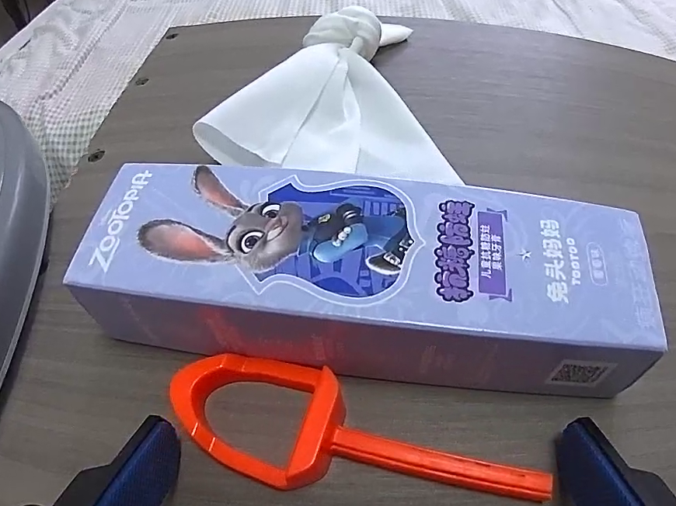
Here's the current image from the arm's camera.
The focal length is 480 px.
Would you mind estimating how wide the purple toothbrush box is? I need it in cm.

5.0 cm

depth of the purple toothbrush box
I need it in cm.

10.5 cm

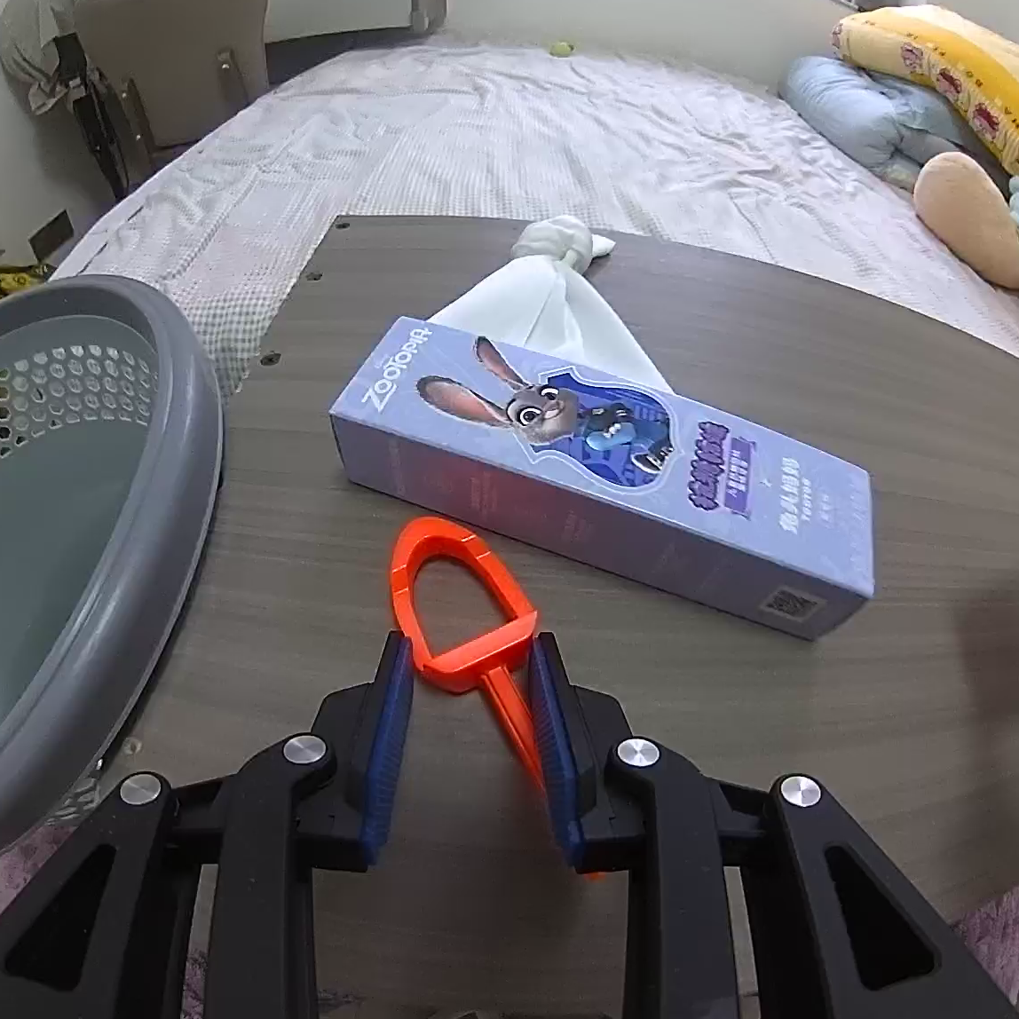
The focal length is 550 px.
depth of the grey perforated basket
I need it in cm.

25.8 cm

